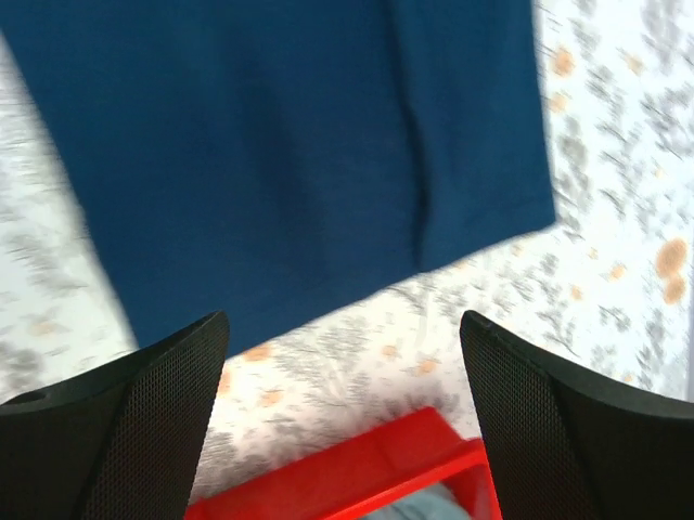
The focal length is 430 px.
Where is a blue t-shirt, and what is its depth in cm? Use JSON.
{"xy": [275, 159], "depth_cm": 26.9}
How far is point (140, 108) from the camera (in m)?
0.24
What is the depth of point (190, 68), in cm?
23.7
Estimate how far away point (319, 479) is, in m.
0.33
